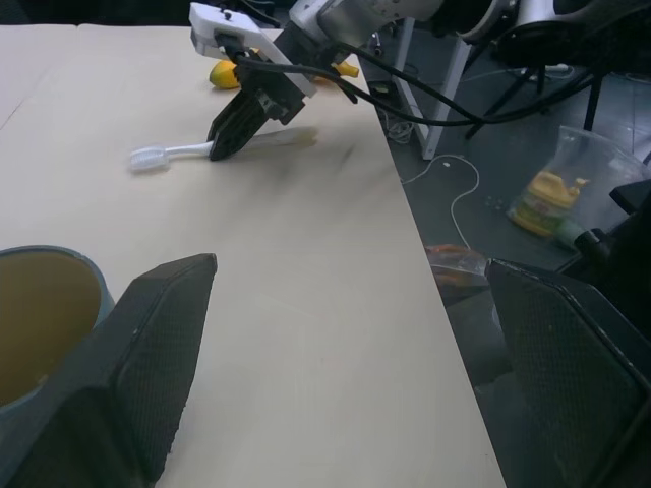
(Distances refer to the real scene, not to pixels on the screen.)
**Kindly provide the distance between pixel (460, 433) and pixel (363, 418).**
6 centimetres.

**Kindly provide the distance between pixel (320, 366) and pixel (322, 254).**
10 centimetres.

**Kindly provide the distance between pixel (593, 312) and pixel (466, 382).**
20 centimetres.

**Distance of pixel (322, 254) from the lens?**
32 centimetres.

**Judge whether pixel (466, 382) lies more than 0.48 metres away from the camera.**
No.

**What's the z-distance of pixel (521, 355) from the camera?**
9 centimetres.

